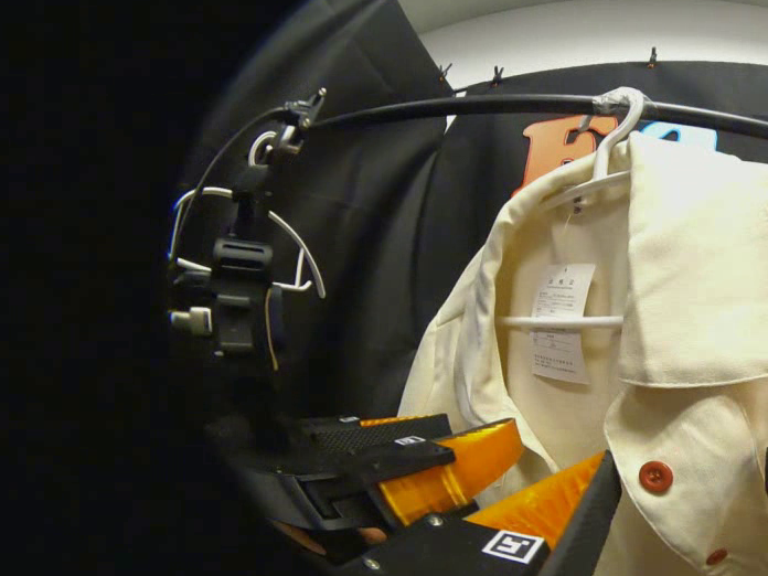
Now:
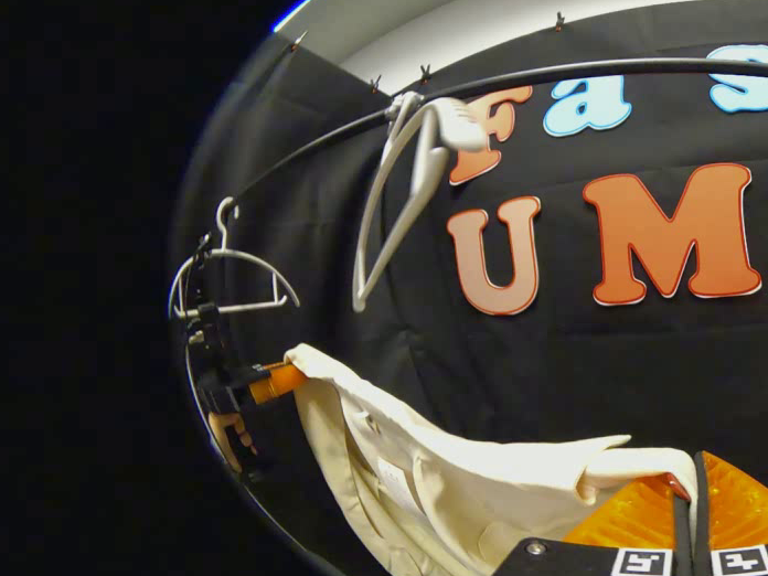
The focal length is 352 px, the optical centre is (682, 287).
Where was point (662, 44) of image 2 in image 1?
[756, 109]
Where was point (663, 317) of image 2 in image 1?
hidden
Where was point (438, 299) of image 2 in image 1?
hidden
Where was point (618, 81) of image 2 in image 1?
[712, 136]
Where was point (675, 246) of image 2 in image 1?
hidden
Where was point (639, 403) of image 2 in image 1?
hidden
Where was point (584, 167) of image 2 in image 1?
hidden
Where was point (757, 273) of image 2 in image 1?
out of view
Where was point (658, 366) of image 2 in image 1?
hidden
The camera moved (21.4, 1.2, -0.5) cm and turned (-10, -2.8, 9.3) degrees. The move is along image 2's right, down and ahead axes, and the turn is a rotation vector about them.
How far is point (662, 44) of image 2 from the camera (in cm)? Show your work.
Match in image 1: (756, 109)
Lens distortion: too large to triangulate
Depth by eye ≈ 79.5 cm
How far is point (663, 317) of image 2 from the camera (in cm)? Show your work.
Match in image 1: hidden, so can't triangulate
Depth by eye ≈ 76.7 cm
